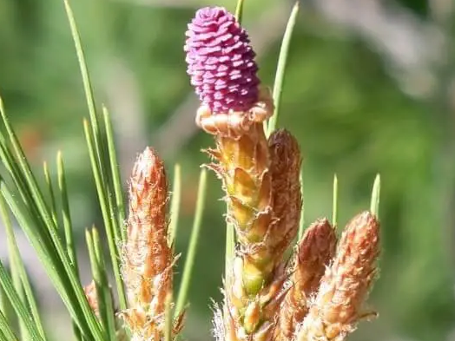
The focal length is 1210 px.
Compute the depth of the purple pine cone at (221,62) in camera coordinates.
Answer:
~13.6 cm
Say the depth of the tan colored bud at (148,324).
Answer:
~15.3 cm
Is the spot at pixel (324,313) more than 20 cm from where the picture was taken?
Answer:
no
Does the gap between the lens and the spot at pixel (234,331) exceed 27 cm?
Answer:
no
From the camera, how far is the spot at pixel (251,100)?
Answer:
~13.8 cm
